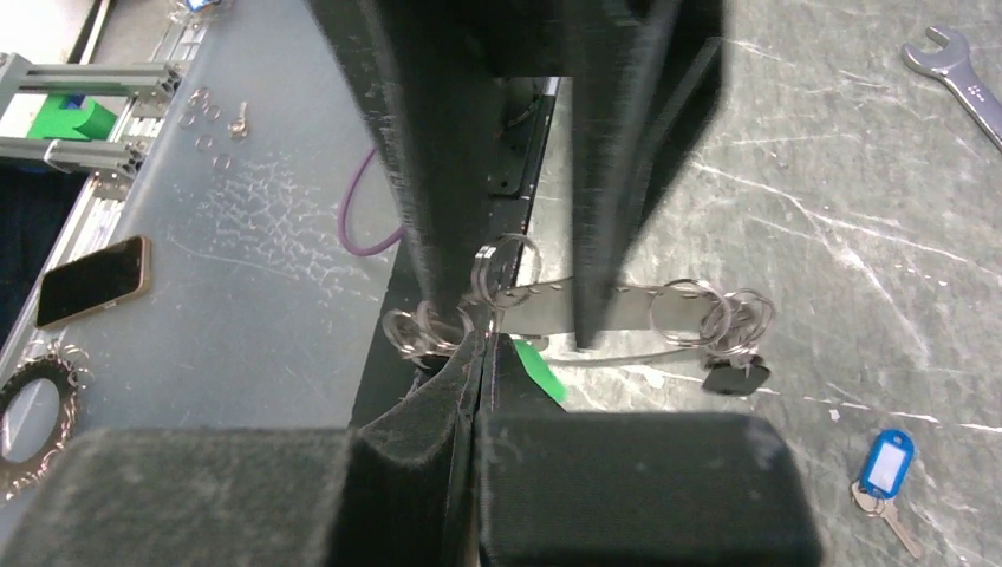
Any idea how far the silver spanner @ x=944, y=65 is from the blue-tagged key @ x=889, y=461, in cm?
It comes to 32.8 centimetres.
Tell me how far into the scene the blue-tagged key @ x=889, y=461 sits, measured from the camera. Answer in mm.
It's 342 millimetres away.
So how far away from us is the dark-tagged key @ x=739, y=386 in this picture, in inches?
Depth: 14.9 inches.
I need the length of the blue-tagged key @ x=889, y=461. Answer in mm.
Somewhere around 49 millimetres.
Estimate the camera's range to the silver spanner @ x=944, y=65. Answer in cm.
About 42.1 centimetres from the camera.
